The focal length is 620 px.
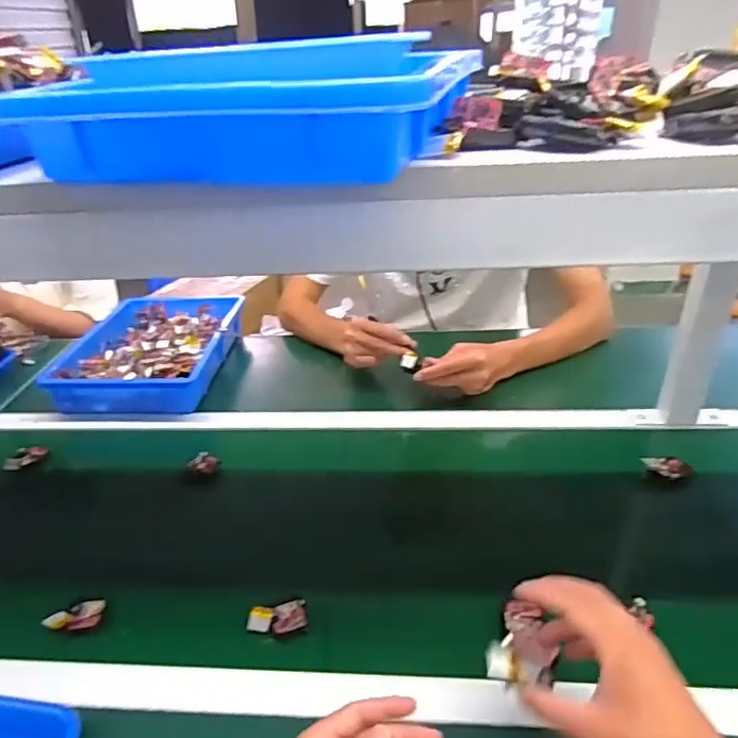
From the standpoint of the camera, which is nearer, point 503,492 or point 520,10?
point 520,10

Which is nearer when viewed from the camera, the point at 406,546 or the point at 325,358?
the point at 406,546

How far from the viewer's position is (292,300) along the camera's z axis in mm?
1142

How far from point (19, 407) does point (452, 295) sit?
770mm

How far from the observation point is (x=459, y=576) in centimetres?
82.4

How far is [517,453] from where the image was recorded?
4.060ft

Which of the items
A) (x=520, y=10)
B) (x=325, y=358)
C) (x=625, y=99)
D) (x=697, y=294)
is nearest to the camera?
(x=625, y=99)

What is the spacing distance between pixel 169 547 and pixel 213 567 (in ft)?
0.206

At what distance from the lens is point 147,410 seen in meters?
0.894

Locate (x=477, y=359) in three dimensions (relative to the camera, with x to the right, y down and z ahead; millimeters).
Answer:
(149, -9, 880)

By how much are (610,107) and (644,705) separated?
344 millimetres

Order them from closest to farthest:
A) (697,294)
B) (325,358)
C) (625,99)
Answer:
(625,99), (697,294), (325,358)

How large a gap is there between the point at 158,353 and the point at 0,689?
20.96 inches

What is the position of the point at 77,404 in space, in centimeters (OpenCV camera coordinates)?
(-43.5, 5.5, 88.7)

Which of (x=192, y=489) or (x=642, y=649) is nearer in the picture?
(x=642, y=649)

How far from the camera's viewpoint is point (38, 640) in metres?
0.536

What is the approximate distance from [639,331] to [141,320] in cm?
88.3

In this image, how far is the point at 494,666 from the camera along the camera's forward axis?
1.405ft

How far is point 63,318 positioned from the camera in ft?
3.786

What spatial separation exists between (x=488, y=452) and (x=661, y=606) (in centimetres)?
52.6

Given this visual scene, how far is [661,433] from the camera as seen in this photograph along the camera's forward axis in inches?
34.96

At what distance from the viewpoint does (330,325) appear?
3.682ft

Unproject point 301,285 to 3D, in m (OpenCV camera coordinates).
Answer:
(-0.130, -0.150, 1.171)
